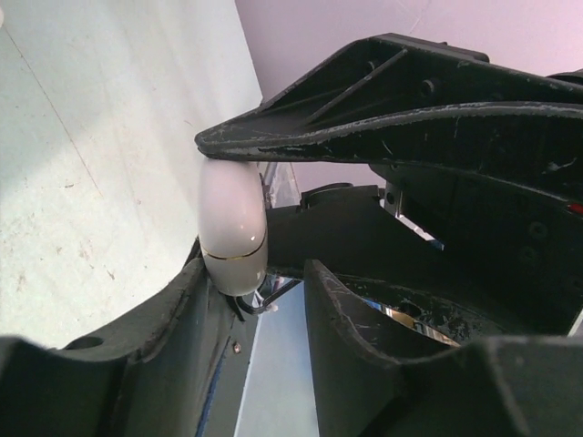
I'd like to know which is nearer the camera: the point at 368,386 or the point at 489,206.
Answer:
The point at 368,386
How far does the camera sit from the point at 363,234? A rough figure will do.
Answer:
0.17 m
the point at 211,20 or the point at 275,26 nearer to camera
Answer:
The point at 211,20
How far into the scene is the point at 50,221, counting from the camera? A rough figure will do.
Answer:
0.19 m
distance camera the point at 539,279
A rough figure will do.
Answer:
0.13 m
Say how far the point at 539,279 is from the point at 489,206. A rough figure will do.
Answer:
0.03 m
